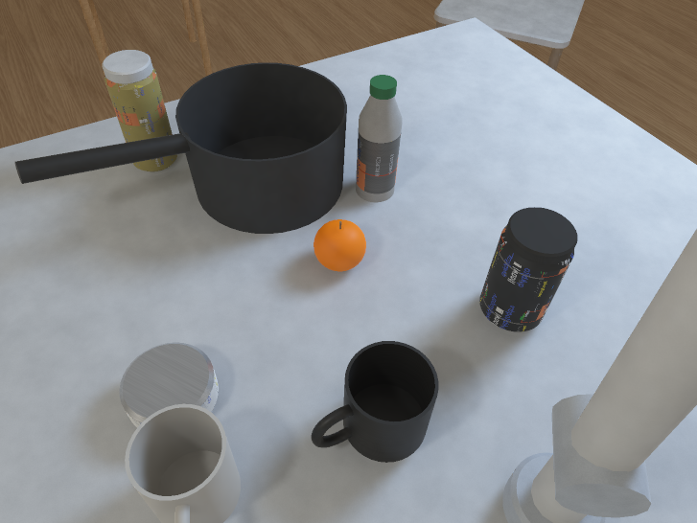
### Judging from the image, how far is the bottle near x=379, y=141 from the jar near x=527, y=268?
23.7 centimeters.

### In this image, which is closer: the bottle near x=379, y=141 or the point at x=222, y=456?
The point at x=222, y=456.

### Check: the can near x=168, y=380 nearer than 90 centimeters to camera?
Yep.

